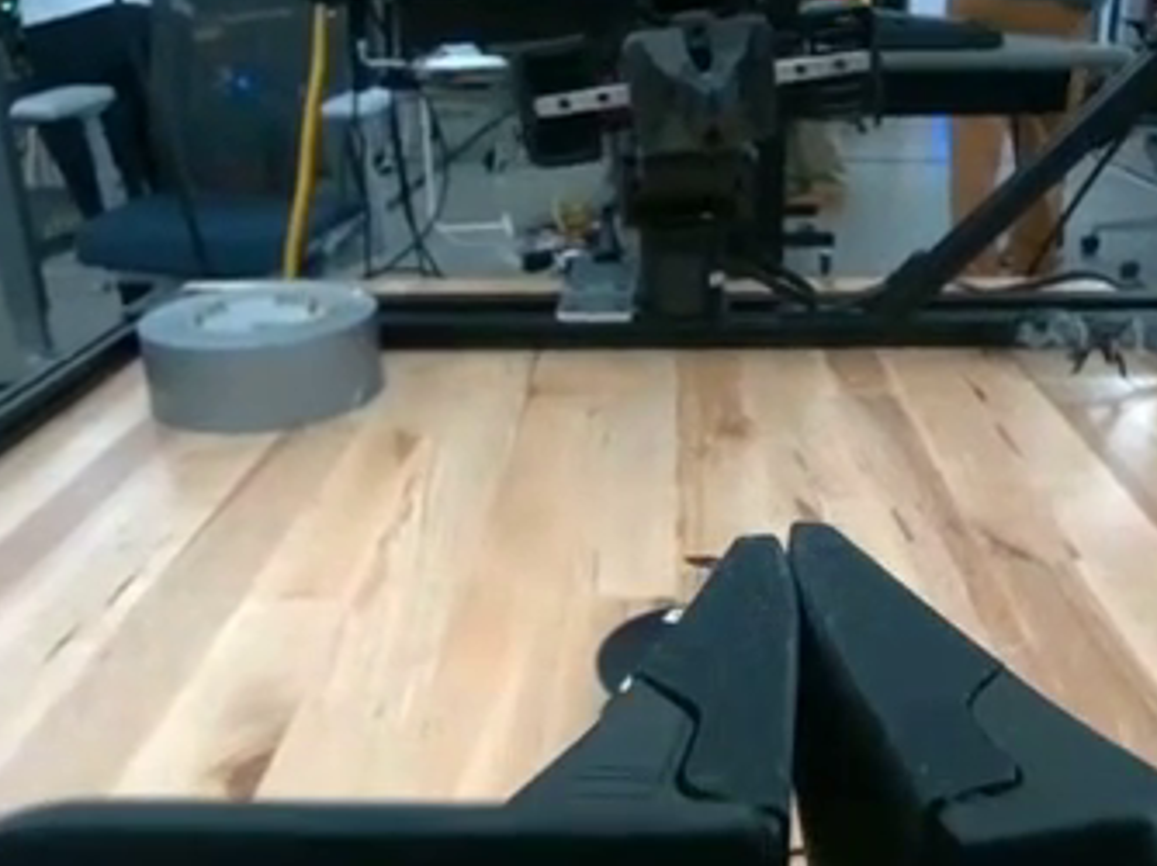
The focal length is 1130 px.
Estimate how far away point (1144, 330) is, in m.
0.786
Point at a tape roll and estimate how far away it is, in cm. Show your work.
Location: (261, 351)
Edges: (143, 358), (379, 358)
Size in pixels = 379 - 143 = 236 px
Actual size ≈ 13.4 cm
Depth = focal length · actual size / size in pixels = 1130 · 13.4 / 236 = 64.2 cm
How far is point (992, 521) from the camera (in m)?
0.551
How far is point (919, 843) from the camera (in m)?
0.066
